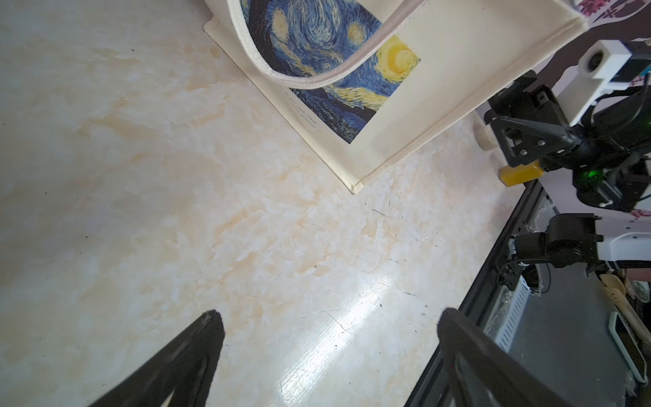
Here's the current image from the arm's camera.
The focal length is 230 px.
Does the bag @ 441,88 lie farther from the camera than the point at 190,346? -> yep
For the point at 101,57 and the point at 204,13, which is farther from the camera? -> The point at 204,13 is deeper.
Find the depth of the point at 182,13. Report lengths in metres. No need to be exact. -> Close to 0.36 metres.
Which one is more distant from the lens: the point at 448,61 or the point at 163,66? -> I think the point at 163,66.
